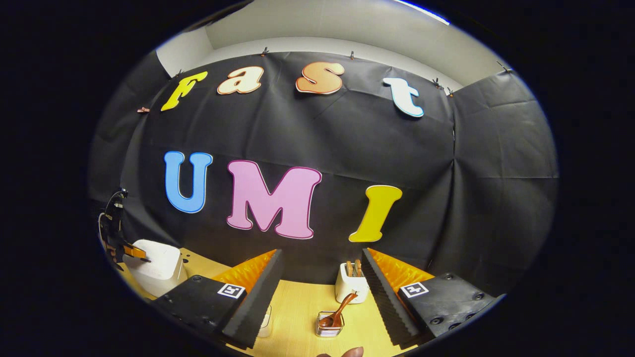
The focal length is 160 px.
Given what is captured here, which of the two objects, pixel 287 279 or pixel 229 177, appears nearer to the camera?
pixel 229 177

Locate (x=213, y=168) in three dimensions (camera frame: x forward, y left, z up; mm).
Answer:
(550, 433, 66)

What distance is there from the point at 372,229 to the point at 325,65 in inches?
38.68

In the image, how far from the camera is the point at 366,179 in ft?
1.997

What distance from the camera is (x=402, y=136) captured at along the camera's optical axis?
0.612 metres

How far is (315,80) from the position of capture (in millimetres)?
630

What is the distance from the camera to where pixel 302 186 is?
0.594m

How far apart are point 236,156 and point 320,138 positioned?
13.56 inches

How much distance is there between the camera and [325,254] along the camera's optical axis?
64.9 cm

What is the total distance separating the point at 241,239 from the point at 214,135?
1.732 feet

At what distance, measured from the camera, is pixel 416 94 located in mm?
630

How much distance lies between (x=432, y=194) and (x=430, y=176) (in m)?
0.094

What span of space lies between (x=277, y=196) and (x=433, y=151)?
2.480ft

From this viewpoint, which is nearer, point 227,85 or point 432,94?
point 227,85

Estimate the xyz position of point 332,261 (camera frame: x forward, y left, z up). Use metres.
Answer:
(0.658, -0.066, -0.418)

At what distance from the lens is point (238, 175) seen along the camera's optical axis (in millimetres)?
567

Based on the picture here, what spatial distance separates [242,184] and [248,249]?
0.344 meters

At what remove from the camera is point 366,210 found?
2.057 feet

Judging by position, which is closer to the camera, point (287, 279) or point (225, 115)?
point (225, 115)

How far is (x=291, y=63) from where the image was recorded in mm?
642

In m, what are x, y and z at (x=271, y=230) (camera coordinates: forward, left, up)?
(0.612, 0.193, -0.224)
